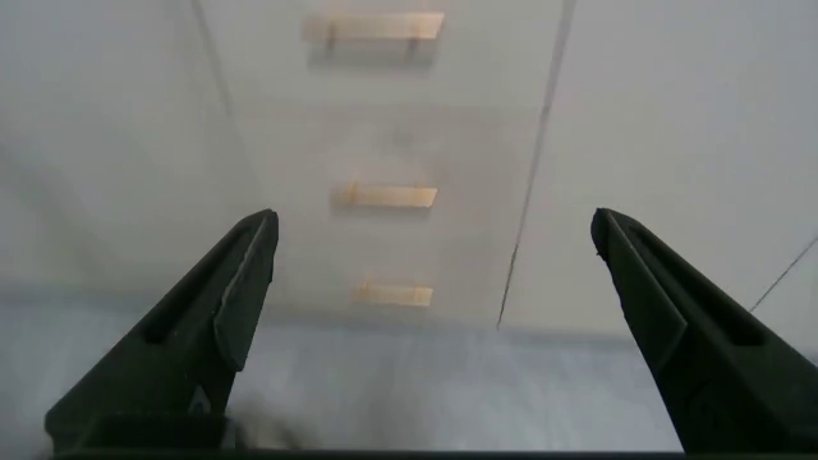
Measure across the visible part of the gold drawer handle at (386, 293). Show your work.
Physical span ≈ 14.8 cm
Edge pixels: (356, 291), (431, 298)
Span in the image = √((431 - 356)² + (298 - 291)²) = 75 px
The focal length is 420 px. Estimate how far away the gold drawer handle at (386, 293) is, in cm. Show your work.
Depth = focal length × physical span / span in the image = 420 × 14.8 / 75 = 82.9 cm
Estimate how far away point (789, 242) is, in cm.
61.7
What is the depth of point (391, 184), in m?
0.614
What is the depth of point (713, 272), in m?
0.679
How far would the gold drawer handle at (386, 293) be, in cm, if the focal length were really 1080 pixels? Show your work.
Depth = focal length × physical span / span in the image = 1080 × 14.8 / 75 = 213.1 cm
